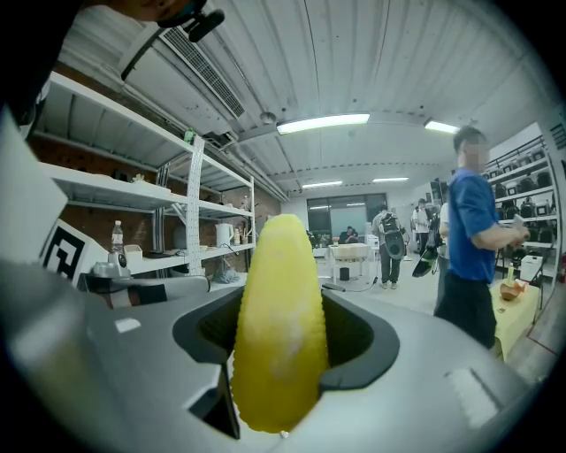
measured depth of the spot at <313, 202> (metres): 5.07
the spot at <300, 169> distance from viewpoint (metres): 3.45
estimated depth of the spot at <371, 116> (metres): 1.41
